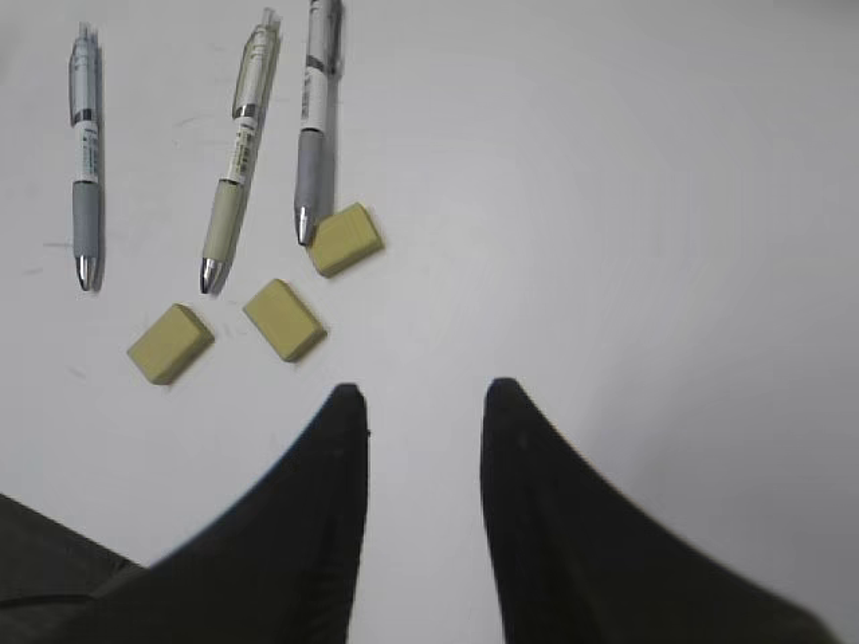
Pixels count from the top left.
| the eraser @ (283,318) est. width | 2.2cm |
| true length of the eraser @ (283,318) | 3.3cm |
